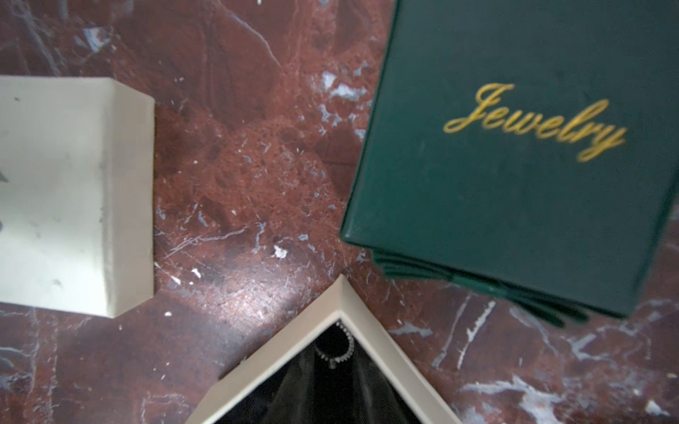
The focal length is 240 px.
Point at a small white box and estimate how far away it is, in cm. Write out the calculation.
Location: (76, 125)
Endpoints: (76, 312), (77, 78)
Size in the image = √((77 - 76)² + (312 - 78)²) = 234 px
True size ≈ 8.5 cm
Distance = focal length · true size / size in the image = 240 · 8.5 / 234 = 8.7 cm
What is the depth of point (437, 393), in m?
0.109
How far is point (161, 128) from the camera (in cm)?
11.0
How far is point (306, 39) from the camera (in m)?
0.101
